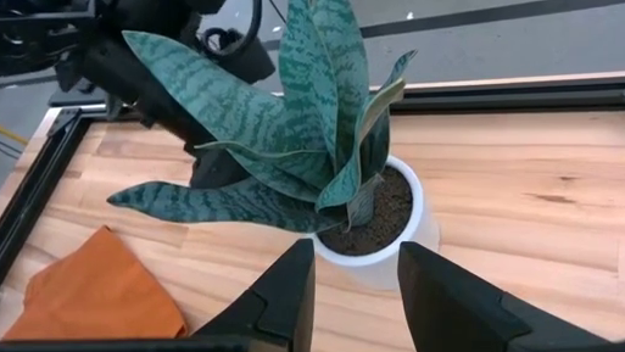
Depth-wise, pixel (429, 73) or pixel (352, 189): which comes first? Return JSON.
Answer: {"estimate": "pixel (352, 189)"}
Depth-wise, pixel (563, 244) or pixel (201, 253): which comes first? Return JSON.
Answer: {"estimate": "pixel (563, 244)"}
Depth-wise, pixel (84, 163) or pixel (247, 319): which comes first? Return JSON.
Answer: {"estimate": "pixel (247, 319)"}
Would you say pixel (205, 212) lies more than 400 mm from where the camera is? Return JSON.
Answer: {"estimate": false}
